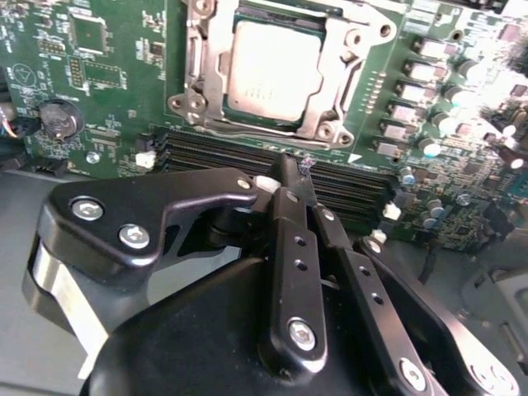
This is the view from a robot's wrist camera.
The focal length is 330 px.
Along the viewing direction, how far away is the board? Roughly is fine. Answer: 177 mm
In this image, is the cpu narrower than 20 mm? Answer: No
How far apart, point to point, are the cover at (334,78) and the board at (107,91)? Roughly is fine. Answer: 121 mm
